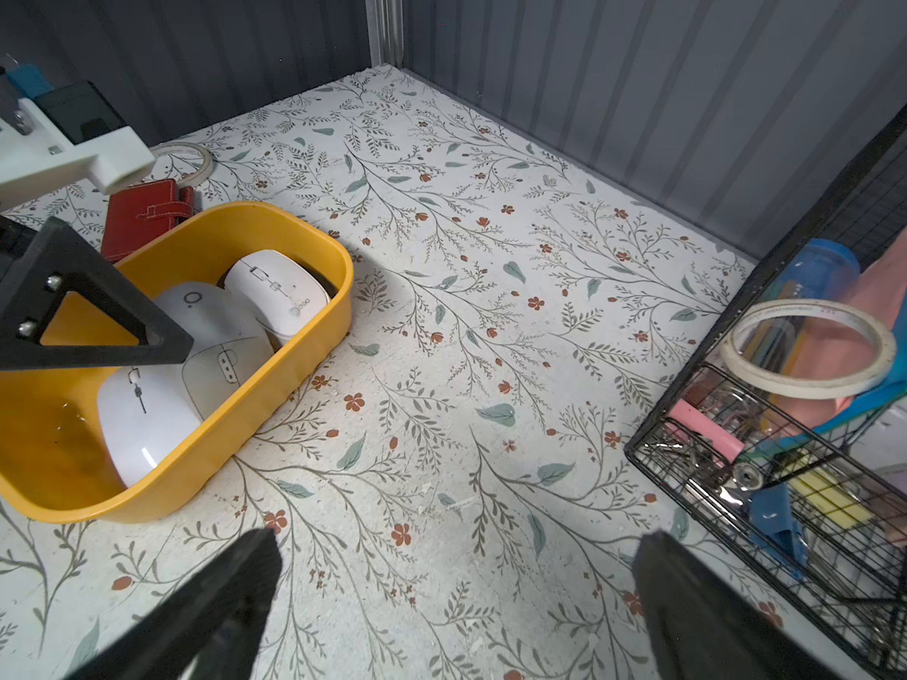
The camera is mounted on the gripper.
How far does the hand need to go straight ahead to be even with the white mouse at <268, 281>? No need to be exact.
Answer:
Around 9 in.
For alignment with the white mouse at <268, 281>, would you move the gripper left or right?
Answer:
Left.
